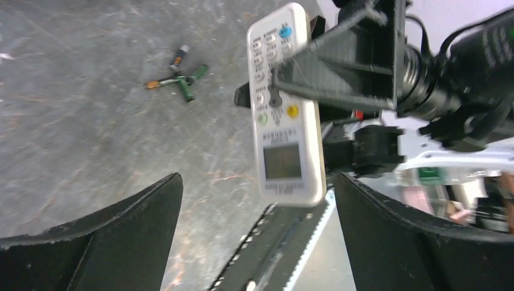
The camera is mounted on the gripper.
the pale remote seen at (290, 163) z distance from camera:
7 inches.
